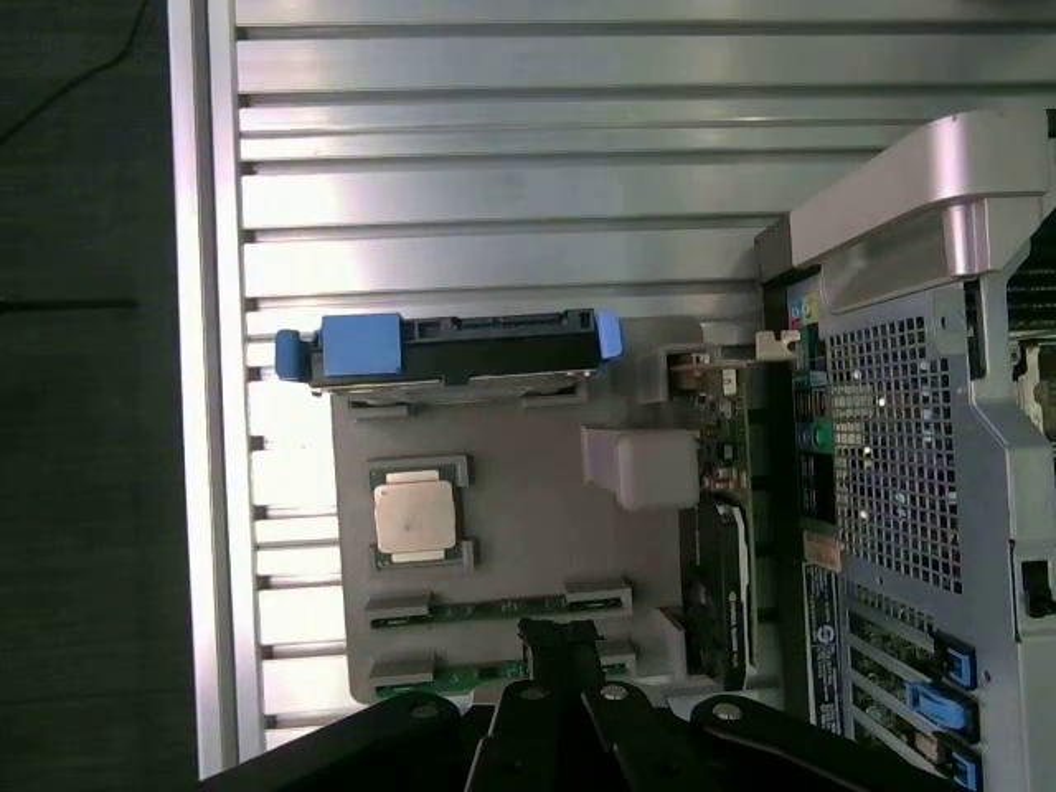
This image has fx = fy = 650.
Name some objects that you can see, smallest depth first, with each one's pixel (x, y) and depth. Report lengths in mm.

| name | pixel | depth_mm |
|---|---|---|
| gray plastic block | [645, 469] | 239 |
| silver computer case | [944, 487] | 256 |
| gray plastic block | [396, 606] | 346 |
| gray plastic block | [674, 632] | 348 |
| gray plastic block | [413, 670] | 349 |
| gray plastic block | [622, 652] | 355 |
| gray plastic block | [462, 558] | 359 |
| gray plastic block | [459, 464] | 359 |

